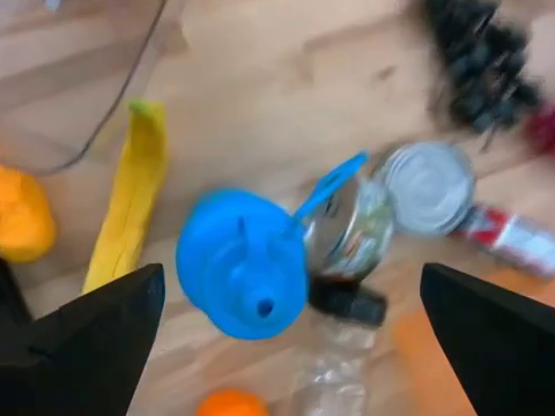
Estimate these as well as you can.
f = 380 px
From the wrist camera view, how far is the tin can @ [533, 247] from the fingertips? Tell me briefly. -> I estimate 28.3 cm.
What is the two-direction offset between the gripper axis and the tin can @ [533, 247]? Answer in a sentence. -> It's 20.9 cm to the right and 7.4 cm down in the gripper's frame.
